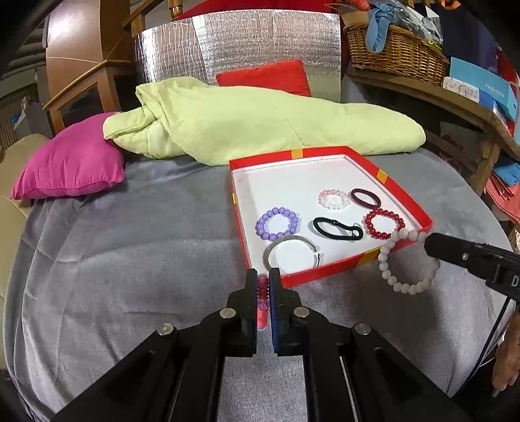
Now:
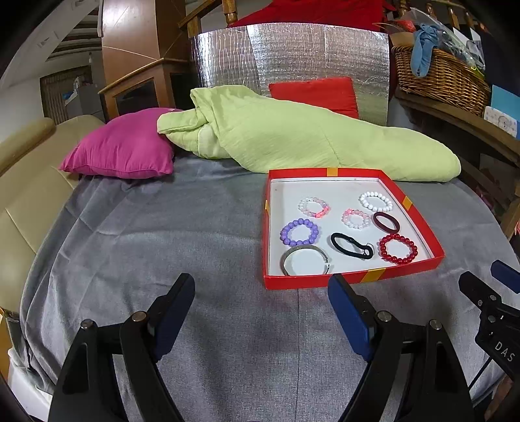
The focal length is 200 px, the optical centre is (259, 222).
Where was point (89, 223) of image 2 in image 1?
[48, 253]
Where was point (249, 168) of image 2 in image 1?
[206, 162]
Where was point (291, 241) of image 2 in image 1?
[270, 234]
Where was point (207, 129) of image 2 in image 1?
[156, 126]
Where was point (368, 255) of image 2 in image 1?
[357, 236]
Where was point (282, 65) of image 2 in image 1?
[229, 53]
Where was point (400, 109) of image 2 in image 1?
[353, 86]
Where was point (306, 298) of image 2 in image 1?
[303, 296]
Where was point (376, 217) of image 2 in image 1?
[354, 194]
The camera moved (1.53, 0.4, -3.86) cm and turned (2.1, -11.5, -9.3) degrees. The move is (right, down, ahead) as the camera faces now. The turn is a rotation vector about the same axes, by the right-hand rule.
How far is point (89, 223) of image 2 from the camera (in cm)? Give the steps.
Match in image 1: (48, 253)
Lens distortion: too large to triangulate
Estimated depth ≈ 39.1 cm
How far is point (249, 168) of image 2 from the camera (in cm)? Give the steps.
Match in image 1: (206, 162)
Lens distortion: small
With the camera's turn undone = (206, 162) rotated by (-2.1, 11.5, 9.3) degrees = (257, 167)
Parallax in x = 257 - 249 = 8 px, too small to triangulate
Estimated depth ≈ 47.4 cm
